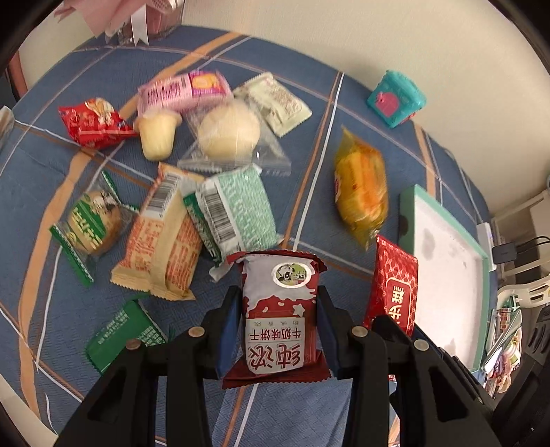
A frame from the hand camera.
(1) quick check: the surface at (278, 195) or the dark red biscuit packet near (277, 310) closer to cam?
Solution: It's the dark red biscuit packet near (277, 310).
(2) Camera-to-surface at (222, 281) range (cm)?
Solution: Estimated at 15.7 centimeters.
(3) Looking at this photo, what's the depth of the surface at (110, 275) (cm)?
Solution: That's 12.9 centimeters.
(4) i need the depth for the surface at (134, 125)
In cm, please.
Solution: About 15.2 centimeters from the camera.
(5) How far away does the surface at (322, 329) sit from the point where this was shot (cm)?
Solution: I'd estimate 9.3 centimeters.
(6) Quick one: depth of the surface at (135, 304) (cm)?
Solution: Approximately 10.4 centimeters.
